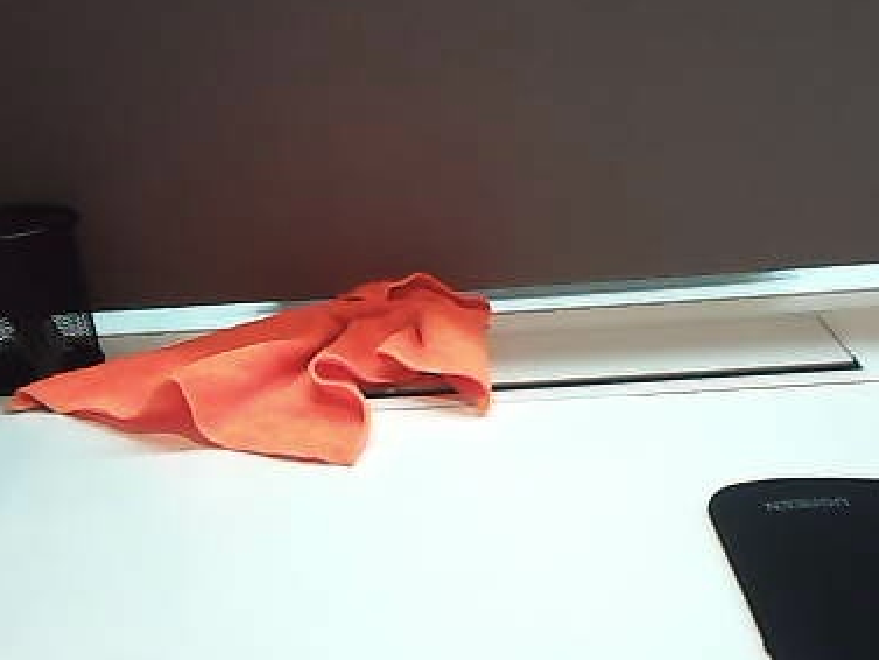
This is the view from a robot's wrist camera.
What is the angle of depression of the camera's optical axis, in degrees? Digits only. 20
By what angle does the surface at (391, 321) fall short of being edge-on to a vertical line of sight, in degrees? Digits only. 83
